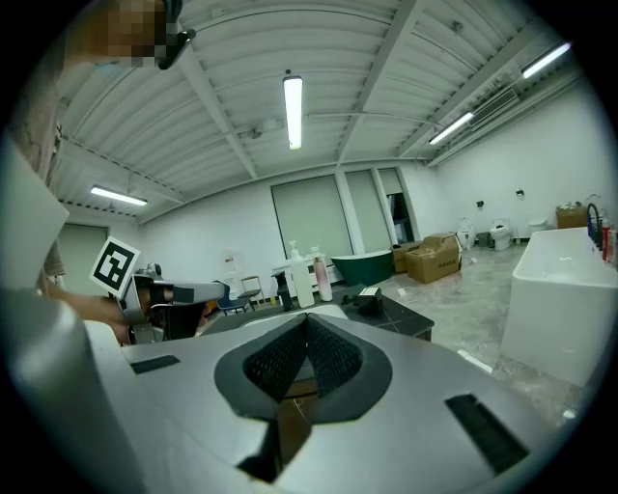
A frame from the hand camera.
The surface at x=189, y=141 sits 154 cm from the camera.
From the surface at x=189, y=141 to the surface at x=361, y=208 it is 369 cm.
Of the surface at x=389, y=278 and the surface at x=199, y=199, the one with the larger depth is the surface at x=199, y=199.
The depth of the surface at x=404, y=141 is 279 cm.
